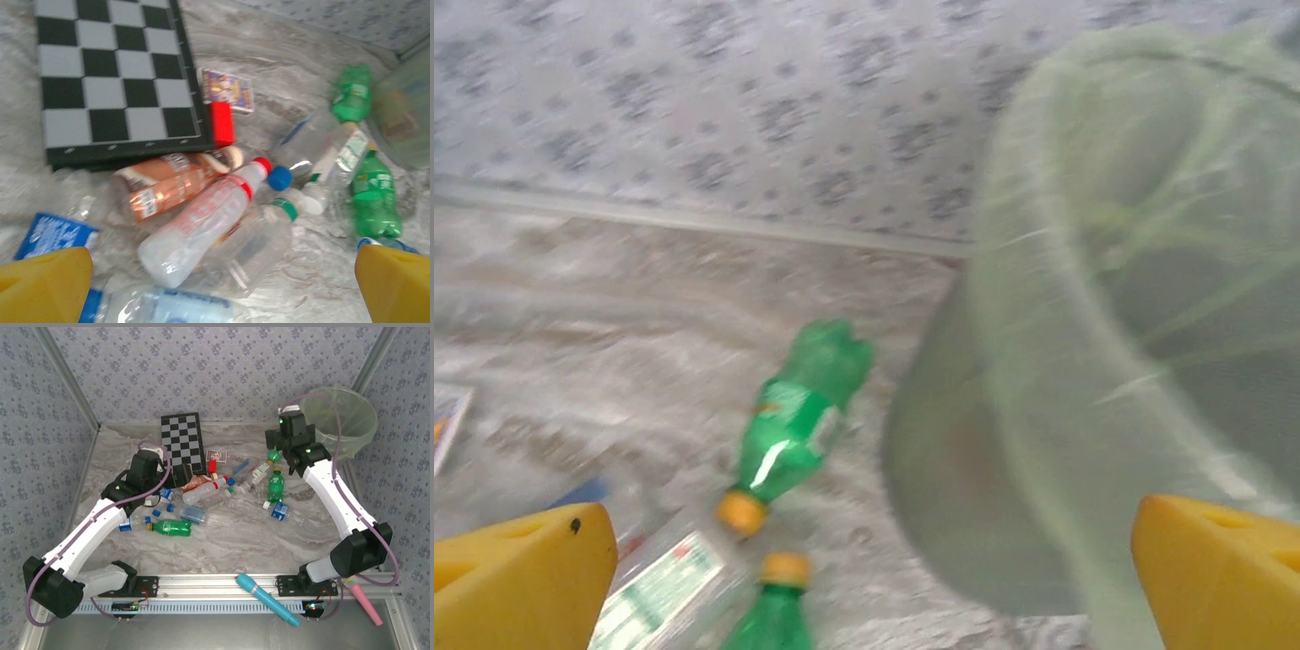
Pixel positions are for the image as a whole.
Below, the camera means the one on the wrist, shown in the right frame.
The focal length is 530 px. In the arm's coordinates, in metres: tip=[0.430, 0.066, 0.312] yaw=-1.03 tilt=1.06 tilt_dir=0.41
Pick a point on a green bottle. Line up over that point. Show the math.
Green bottle: at (799, 420)
Spot straight below the gripper: (775, 638)
Gap right in the image ≈ 0.005 m
Gap up in the image ≈ 0.123 m
Image right, in the arm's axes = (cos(yaw), sin(yaw)) = (cos(-1.03), sin(-1.03)) = (0.515, -0.857)
Image up, in the arm's axes = (-sin(yaw), cos(yaw)) = (0.857, 0.515)
Move = gap right × image right + gap up × image up = 0.005 × (0.515, -0.857) + 0.123 × (0.857, 0.515) = (0.108, 0.059) m
New position = tip + move = (0.430, 0.066) + (0.108, 0.059) = (0.538, 0.125) m
Length of the move = √(0.108² + 0.059²) = 0.123 m
Lined up before moving (within 0.02 m)? 0.123 ≥ 0.02, so no
